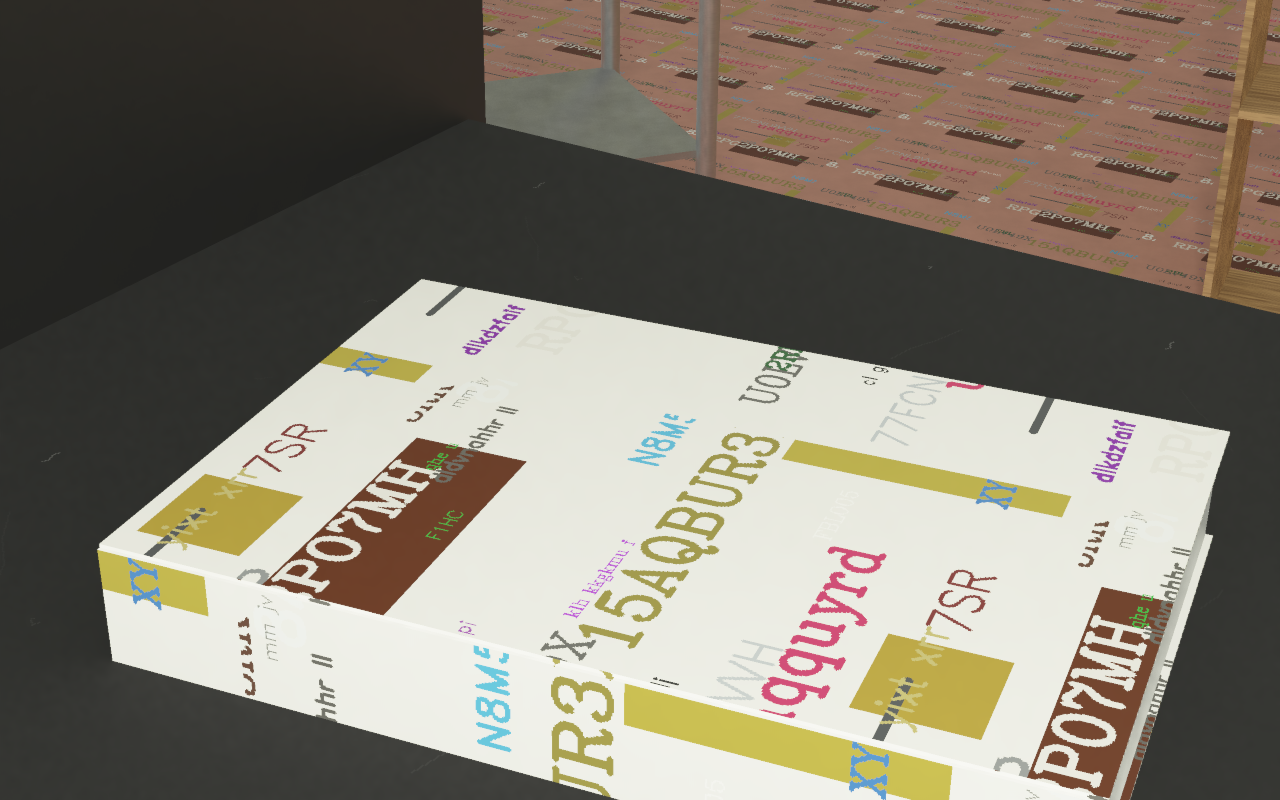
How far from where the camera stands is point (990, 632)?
46.1 centimetres

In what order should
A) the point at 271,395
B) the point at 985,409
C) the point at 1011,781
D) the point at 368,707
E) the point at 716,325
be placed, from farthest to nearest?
the point at 716,325 → the point at 271,395 → the point at 985,409 → the point at 368,707 → the point at 1011,781

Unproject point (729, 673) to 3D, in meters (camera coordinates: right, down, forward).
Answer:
(0.020, 0.060, 0.446)

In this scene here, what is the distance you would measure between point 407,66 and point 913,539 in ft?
1.241

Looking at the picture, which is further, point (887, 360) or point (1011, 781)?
point (887, 360)

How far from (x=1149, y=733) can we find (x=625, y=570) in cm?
12.9

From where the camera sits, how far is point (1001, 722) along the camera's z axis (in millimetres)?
432

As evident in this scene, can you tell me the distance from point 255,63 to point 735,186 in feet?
0.608

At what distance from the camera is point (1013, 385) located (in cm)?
63.9

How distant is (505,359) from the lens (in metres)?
0.578

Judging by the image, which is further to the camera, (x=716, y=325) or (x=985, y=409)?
(x=716, y=325)

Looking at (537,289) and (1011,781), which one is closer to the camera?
(1011,781)

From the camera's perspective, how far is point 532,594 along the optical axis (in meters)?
0.473

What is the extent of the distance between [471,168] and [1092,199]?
207.2cm

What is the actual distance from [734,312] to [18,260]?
0.232 meters

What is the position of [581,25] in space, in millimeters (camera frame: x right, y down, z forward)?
(-97, -620, 3388)

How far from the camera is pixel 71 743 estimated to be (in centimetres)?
47.7

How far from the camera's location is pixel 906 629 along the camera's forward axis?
46.2 centimetres

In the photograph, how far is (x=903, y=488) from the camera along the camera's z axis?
1.695ft

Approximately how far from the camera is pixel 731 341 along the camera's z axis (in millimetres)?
589

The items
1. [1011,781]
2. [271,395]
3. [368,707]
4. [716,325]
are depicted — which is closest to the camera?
[1011,781]

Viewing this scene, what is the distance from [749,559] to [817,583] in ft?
0.061

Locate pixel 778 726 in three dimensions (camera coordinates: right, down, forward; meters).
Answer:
(0.029, 0.069, 0.433)
